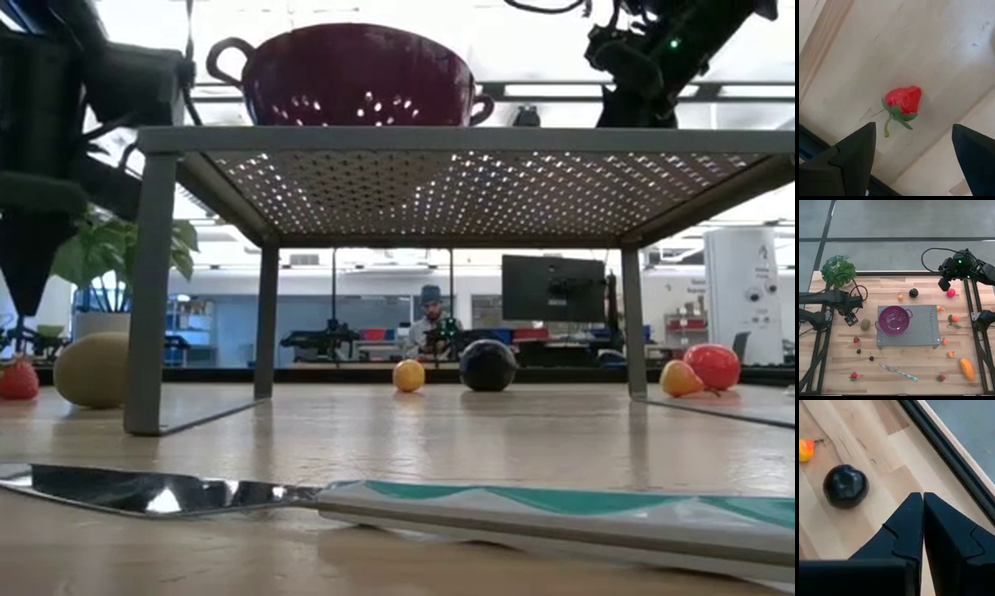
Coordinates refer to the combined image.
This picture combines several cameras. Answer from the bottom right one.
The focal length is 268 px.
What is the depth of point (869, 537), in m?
0.344
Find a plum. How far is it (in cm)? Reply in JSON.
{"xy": [844, 486], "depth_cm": 32.8}
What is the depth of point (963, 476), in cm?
38.0
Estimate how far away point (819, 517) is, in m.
0.350
